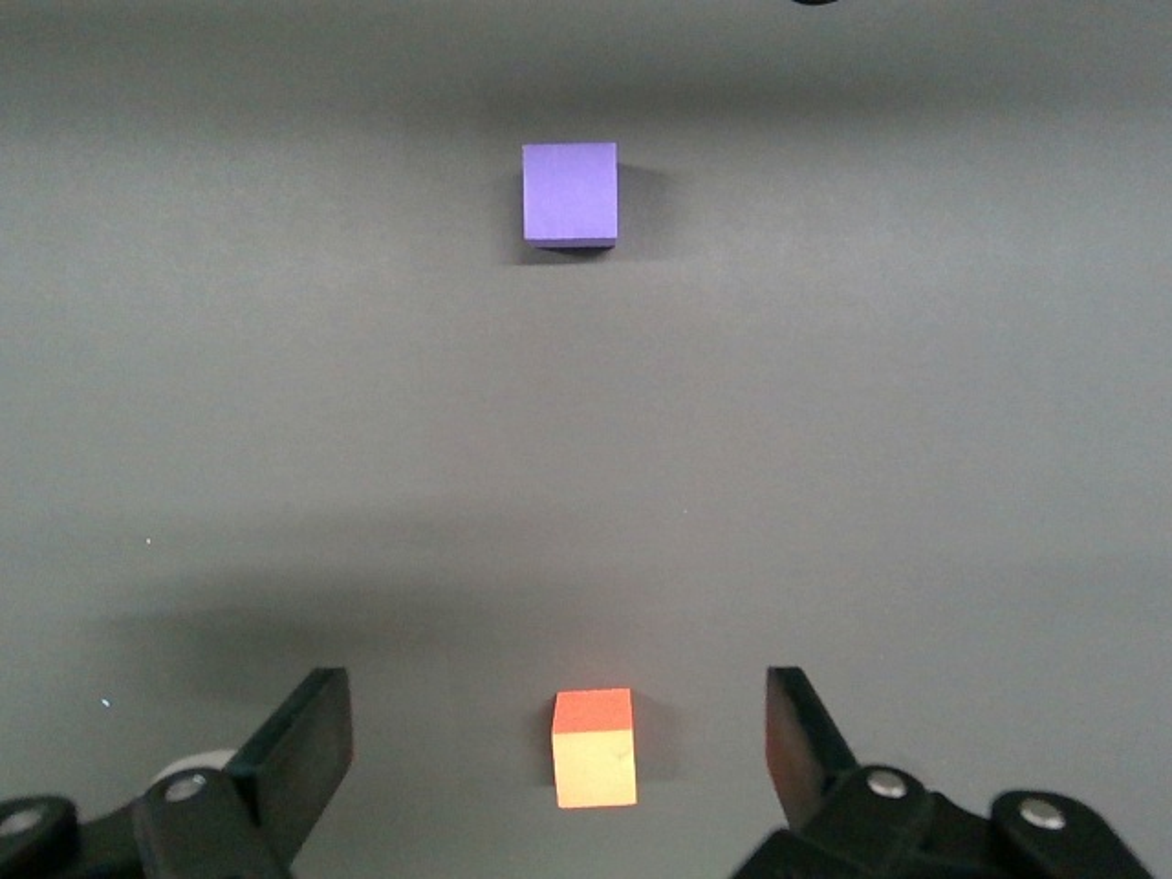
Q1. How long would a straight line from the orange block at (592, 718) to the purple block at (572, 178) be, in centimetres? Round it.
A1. roughly 39 centimetres

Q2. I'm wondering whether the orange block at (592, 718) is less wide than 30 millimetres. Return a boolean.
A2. False

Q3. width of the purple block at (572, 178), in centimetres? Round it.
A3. Maybe 6 centimetres.

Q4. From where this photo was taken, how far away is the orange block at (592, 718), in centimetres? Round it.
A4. It's 54 centimetres away.

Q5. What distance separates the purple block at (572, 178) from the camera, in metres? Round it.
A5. The purple block at (572, 178) sits about 0.46 metres away.

